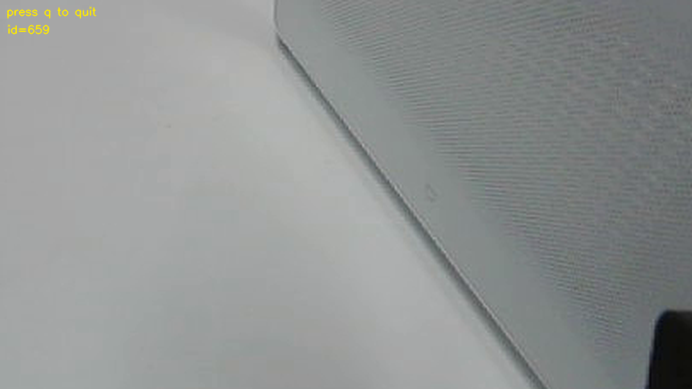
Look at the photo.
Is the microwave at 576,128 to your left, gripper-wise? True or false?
false
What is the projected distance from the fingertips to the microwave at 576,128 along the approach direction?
about 194 mm
